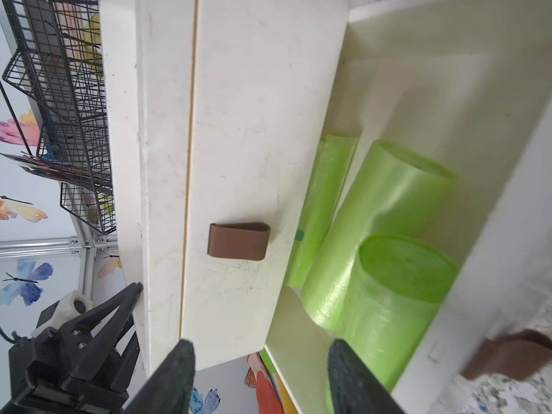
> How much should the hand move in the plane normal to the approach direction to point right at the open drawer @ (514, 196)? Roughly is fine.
right by 8cm, up by 6cm
